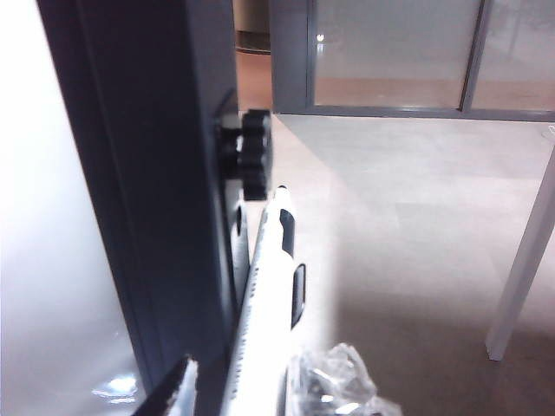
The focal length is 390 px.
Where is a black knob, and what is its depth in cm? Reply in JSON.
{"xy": [255, 158], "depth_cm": 9.7}
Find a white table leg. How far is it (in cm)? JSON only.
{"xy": [538, 230], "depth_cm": 90.1}
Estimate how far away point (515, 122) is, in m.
2.715
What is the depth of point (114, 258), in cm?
11.2
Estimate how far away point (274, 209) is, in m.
0.163
